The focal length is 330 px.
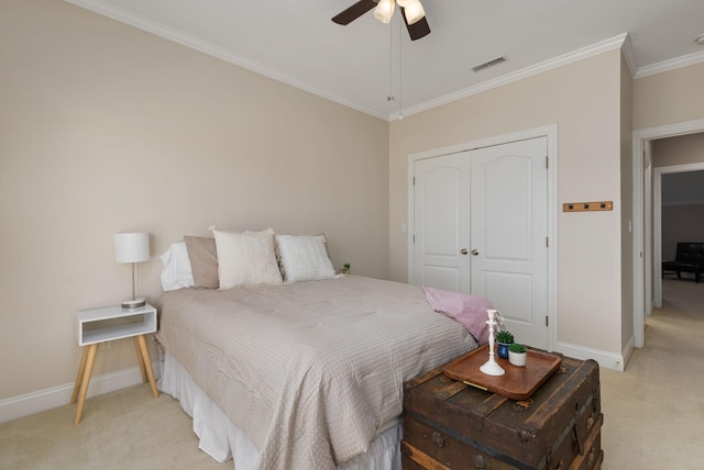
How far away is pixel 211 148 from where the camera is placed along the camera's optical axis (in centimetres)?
284

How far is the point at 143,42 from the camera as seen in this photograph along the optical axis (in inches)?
98.0

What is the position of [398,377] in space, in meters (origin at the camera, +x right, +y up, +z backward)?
(0.19, -0.58, -1.35)

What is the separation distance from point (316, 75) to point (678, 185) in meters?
9.84

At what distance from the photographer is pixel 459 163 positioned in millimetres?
3746

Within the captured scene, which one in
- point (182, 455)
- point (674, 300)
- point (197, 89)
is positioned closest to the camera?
point (182, 455)

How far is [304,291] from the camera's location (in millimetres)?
2314

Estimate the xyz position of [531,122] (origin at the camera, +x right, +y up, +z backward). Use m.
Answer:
(1.74, 1.09, -3.20)

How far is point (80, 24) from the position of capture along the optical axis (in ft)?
7.36

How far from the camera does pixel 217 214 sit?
113 inches

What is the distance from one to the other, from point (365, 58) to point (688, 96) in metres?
2.86

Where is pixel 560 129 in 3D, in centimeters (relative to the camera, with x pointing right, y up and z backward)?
(190, 97, -303)

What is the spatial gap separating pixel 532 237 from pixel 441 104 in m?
1.84

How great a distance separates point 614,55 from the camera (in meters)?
2.71

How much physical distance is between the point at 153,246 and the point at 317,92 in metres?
2.28

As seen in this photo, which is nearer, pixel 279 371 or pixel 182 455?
pixel 279 371

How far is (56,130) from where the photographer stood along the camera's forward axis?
2152 millimetres

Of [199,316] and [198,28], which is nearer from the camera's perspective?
[199,316]

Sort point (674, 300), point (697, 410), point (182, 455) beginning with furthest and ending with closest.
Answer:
point (674, 300) → point (697, 410) → point (182, 455)

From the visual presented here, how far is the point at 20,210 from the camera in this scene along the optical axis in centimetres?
204

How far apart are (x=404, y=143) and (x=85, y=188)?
3364 mm

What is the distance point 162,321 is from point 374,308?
1530 millimetres
